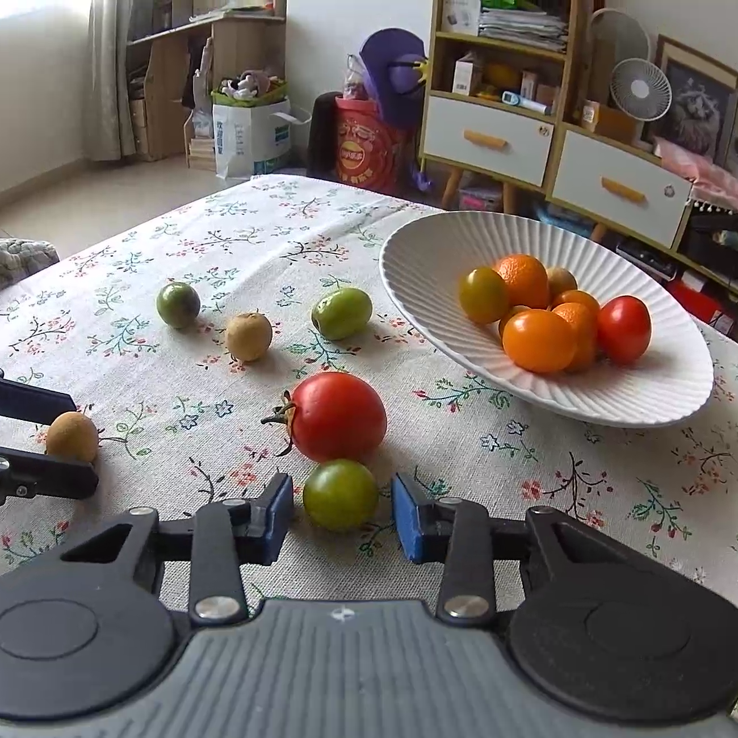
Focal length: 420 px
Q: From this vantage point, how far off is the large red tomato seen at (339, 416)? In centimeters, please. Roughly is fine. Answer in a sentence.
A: The range from the camera to the large red tomato seen at (339, 416) is 16 cm.
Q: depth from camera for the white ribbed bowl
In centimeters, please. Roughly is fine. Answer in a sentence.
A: Along the camera's viewing axis, the white ribbed bowl is 18 cm out.
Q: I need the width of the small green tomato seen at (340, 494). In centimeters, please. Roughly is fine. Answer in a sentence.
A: The true width of the small green tomato seen at (340, 494) is 3 cm.
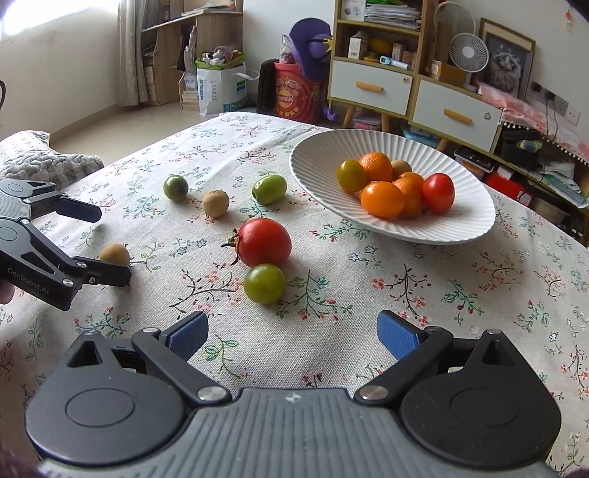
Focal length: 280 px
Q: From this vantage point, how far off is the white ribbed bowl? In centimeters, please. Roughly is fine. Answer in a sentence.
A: The range from the camera to the white ribbed bowl is 20 cm.
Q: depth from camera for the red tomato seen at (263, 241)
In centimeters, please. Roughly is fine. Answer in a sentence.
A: Along the camera's viewing axis, the red tomato seen at (263, 241) is 19 cm out.
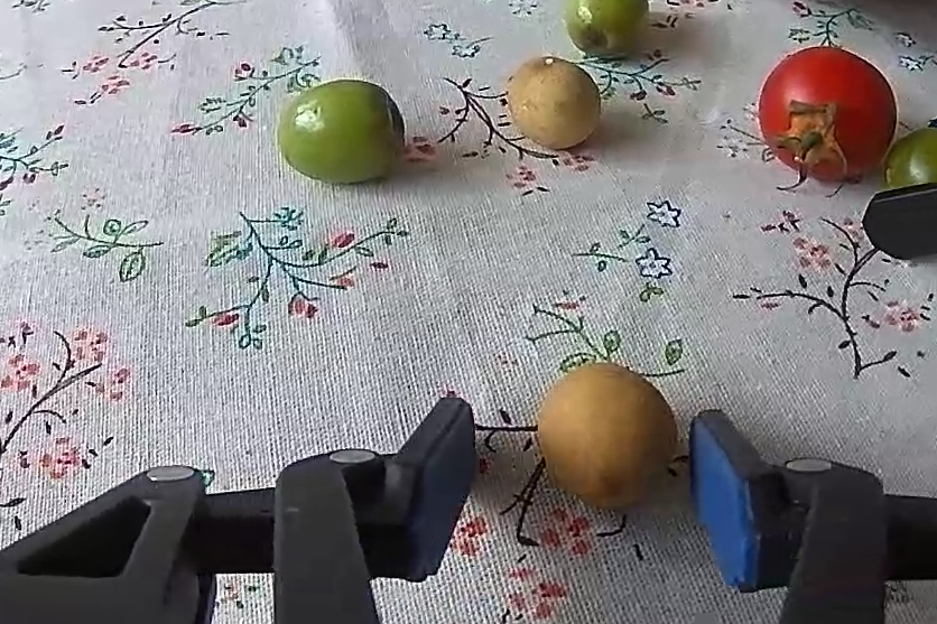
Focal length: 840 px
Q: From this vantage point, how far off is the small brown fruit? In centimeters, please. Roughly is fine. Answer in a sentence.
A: The range from the camera to the small brown fruit is 14 cm.
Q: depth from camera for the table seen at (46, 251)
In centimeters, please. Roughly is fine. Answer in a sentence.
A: Along the camera's viewing axis, the table is 19 cm out.
